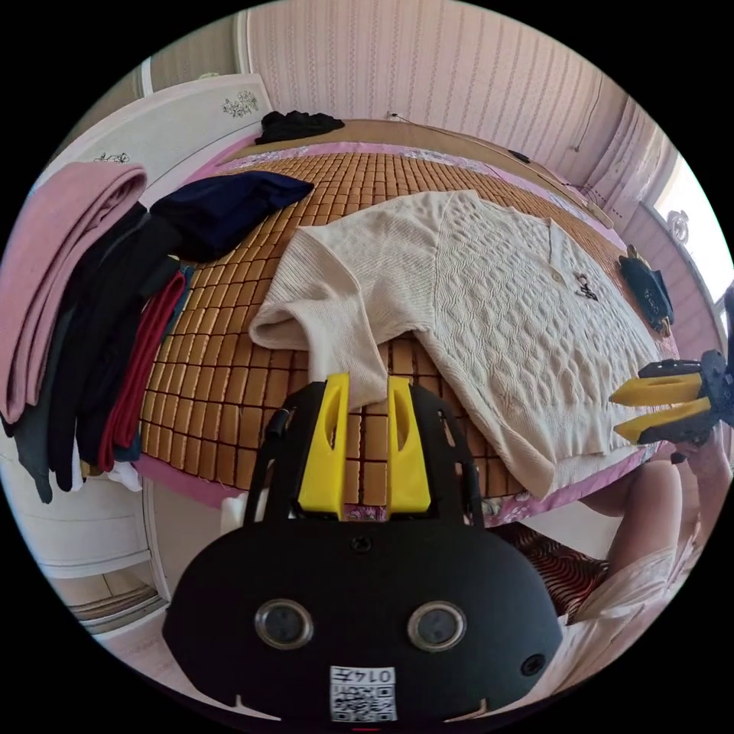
Question: How far does the camera sit from the spot at <540, 472>?
[A] 112 millimeters
[B] 167 millimeters
[C] 249 millimeters
Answer: B

Question: Say the depth of the spot at <390, 242>.
[A] 521 millimeters
[B] 972 millimeters
[C] 280 millimeters
Answer: C

Question: Say which is nearer to the lens: the spot at <184, 379> or the spot at <256, 244>.
[A] the spot at <184, 379>
[B] the spot at <256, 244>
Answer: A

Question: does the spot at <547, 353> sit further than 90 millimeters away from the lens
[A] Yes
[B] No
Answer: A

